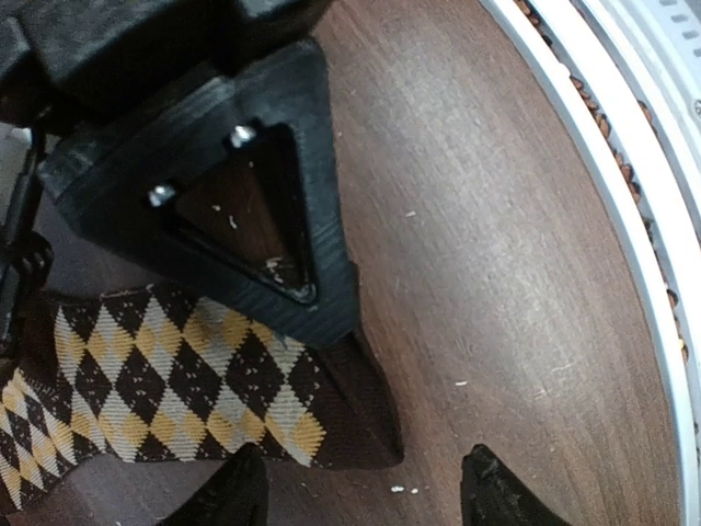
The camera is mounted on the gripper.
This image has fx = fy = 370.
1. In this picture, how far from the camera is point 474,302?
Options: 8.6 centimeters | 5.7 centimeters | 12.9 centimeters
12.9 centimeters
2. What distance is there between point 474,302 and point 389,137?
Options: 14.6 centimeters | 6.8 centimeters
6.8 centimeters
3. Say the depth of point 390,229.
Options: 21.7 centimeters | 13.1 centimeters
13.1 centimeters
4. What's the z-distance of point 540,286 from the camera?
Options: 12.7 centimeters | 3.9 centimeters | 22.8 centimeters | 7.0 centimeters
12.7 centimeters
5. Please tell me the depth of point 389,137 as seen from the camera.
Options: 13.0 centimeters | 25.8 centimeters
13.0 centimeters
6. How far off is point 505,375 from whoever took this picture?
Options: 12.8 centimeters | 23.9 centimeters
12.8 centimeters
7. Please report the distance between the lens and point 632,14.
Options: 11.5 centimeters | 22.3 centimeters
11.5 centimeters
